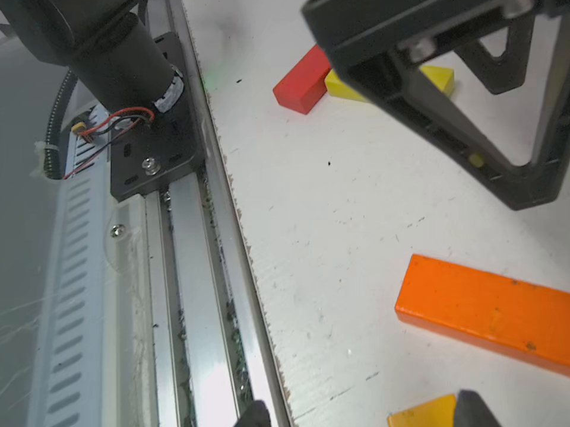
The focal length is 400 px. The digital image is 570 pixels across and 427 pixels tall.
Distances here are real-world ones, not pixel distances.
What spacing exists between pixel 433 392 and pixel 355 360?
0.04 m

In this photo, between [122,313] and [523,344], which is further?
[122,313]

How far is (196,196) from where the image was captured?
279 millimetres

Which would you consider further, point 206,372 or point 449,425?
point 206,372

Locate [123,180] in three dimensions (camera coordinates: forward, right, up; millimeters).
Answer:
(295, -111, 22)

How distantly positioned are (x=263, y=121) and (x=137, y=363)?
0.550 feet

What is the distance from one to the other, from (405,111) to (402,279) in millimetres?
97

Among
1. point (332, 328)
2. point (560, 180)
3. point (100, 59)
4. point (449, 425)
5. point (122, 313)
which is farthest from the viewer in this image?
point (100, 59)

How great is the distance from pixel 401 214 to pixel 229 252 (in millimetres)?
103

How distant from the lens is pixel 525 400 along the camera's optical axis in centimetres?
15.4

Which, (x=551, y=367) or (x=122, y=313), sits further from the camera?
(x=122, y=313)

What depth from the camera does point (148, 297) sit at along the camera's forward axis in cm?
24.4

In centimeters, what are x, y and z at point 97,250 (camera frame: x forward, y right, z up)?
(27.8, -12.0, -2.2)

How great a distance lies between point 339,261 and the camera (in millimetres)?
215

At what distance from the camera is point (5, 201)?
0.34m

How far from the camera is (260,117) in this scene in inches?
11.92

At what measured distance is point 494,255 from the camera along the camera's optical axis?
18.7cm

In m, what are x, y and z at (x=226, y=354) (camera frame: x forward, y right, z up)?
(0.210, -0.028, -0.066)

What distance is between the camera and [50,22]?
0.828ft

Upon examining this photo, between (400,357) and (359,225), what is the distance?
70 millimetres

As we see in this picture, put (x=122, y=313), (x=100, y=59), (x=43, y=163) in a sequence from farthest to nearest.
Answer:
(x=43, y=163)
(x=100, y=59)
(x=122, y=313)

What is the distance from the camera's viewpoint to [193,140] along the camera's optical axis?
29.9cm

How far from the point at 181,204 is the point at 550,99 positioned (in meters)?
0.23
